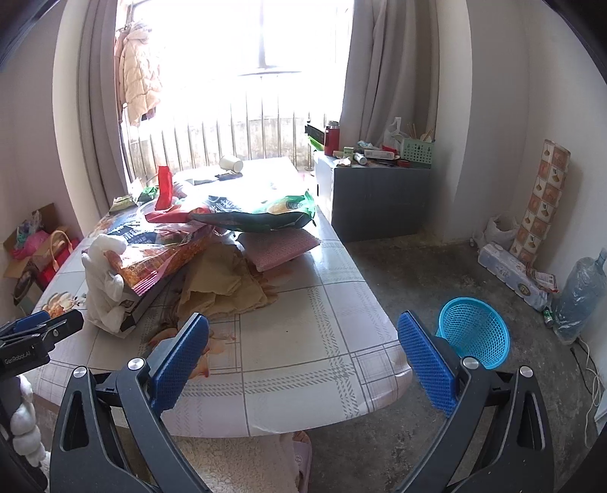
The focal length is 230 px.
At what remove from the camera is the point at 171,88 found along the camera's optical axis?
1.496 meters

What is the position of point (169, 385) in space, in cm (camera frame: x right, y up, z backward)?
(-4.7, -4.8, -6.4)

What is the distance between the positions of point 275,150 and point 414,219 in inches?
61.25

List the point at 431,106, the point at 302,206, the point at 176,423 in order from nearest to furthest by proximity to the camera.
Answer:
1. the point at 176,423
2. the point at 302,206
3. the point at 431,106

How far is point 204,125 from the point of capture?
1.911 metres

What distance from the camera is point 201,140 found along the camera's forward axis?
2.000 m

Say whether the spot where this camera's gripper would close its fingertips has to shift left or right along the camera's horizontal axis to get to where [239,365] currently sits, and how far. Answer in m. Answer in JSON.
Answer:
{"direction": "left", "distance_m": 0.058}

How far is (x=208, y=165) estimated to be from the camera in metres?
2.162

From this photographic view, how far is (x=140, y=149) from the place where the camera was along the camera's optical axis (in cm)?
189.8

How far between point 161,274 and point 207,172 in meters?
0.784

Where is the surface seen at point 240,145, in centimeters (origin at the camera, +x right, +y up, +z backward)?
(-59.6, 105.6, -209.6)

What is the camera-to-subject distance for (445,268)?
3.337ft

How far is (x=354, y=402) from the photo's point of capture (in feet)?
0.539

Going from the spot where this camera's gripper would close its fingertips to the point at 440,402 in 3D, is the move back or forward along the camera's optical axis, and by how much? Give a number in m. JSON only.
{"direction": "back", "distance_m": 0.071}

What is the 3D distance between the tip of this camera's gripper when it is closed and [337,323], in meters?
0.117

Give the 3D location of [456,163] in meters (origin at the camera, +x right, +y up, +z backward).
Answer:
(0.815, 0.464, -0.965)

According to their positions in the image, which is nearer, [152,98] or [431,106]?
[431,106]

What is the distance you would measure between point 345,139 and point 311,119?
3.531ft

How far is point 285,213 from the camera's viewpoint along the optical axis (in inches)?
9.92

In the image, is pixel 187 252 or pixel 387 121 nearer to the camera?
pixel 187 252

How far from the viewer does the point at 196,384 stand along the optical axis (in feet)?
0.569

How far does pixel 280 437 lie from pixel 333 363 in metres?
0.086

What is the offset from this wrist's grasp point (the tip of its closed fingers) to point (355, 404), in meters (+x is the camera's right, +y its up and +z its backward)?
(0.045, -0.092, -0.034)

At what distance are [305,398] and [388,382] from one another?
0.075m

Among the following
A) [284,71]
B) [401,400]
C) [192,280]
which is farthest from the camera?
[284,71]

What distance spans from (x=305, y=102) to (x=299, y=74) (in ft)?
0.998

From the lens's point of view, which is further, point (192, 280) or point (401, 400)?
point (401, 400)
